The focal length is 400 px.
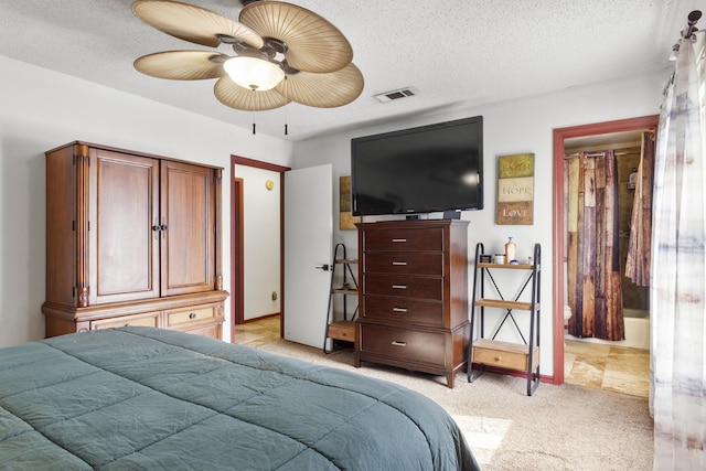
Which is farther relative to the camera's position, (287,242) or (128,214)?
(287,242)

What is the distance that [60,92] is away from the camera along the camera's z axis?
290 cm

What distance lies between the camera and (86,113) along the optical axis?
120 inches

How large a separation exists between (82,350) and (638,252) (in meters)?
4.73

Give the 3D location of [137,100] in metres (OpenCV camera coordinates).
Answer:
(-1.82, -1.13, 3.36)

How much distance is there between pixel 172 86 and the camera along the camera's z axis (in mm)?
3145

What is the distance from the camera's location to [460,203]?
333 centimetres

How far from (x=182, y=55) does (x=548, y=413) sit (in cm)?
309

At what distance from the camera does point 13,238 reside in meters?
2.69

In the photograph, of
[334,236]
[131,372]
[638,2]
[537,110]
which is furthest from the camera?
[334,236]

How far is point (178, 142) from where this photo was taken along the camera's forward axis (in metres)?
3.68

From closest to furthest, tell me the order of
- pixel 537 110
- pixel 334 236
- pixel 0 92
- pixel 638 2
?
pixel 638 2
pixel 0 92
pixel 537 110
pixel 334 236

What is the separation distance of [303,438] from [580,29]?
2.55 meters

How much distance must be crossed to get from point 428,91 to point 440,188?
31.6 inches

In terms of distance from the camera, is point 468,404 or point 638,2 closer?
point 638,2

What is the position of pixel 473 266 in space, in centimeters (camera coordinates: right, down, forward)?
(110, 28, 364)

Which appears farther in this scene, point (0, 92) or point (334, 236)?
point (334, 236)

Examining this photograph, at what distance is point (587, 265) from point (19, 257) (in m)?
5.26

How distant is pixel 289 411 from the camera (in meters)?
1.02

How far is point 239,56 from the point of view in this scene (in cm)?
183

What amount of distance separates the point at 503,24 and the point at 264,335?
164 inches

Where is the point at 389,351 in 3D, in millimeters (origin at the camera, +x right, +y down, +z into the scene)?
(324, 1016, 3502)

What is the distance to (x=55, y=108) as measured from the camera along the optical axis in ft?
9.46
